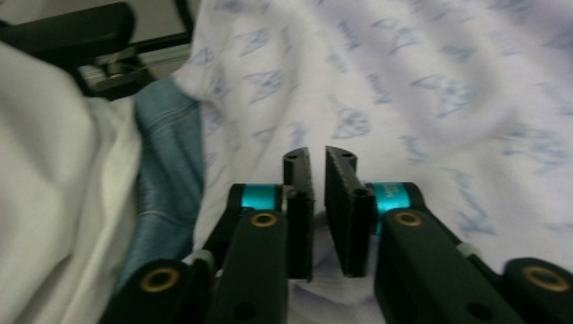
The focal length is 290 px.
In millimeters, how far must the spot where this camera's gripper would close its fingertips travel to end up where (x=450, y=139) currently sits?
86

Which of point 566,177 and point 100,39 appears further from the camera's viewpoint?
point 100,39

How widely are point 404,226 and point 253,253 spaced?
0.117 ft

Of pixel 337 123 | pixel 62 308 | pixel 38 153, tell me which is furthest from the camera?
pixel 38 153

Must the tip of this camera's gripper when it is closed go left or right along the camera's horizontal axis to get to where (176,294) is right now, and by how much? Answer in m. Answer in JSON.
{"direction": "left", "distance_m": 0.028}

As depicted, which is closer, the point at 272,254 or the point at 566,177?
the point at 272,254

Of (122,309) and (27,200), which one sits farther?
(27,200)

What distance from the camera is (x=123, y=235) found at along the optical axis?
225mm

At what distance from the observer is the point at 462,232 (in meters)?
0.110

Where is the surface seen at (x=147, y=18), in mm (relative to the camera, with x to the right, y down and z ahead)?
(-722, -751, 1526)

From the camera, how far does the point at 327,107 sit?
0.537 feet

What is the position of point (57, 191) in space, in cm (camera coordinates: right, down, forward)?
(-15.5, 2.0, 19.8)

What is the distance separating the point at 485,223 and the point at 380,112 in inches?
3.12

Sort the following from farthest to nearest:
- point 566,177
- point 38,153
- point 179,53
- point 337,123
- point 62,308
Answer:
point 179,53
point 38,153
point 62,308
point 337,123
point 566,177

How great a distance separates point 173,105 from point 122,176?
12.0cm

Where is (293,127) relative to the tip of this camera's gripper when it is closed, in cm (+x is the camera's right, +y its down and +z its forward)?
(-0.5, -2.5, 4.4)

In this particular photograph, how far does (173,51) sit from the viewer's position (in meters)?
1.330

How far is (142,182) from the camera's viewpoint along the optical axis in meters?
0.250

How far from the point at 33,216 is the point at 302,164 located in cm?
19.2

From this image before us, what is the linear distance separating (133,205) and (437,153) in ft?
0.735

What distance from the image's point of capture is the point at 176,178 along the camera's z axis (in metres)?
0.296

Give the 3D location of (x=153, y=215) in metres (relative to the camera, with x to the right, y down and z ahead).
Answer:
(-0.107, 0.043, 0.236)

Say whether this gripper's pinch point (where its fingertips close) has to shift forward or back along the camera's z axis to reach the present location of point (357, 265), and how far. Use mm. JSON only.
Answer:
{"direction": "back", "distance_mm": 28}

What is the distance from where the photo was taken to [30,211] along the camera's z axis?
7.37 inches

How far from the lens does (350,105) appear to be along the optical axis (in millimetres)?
167

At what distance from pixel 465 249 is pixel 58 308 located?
23.0cm

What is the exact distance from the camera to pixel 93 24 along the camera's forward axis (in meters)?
0.359
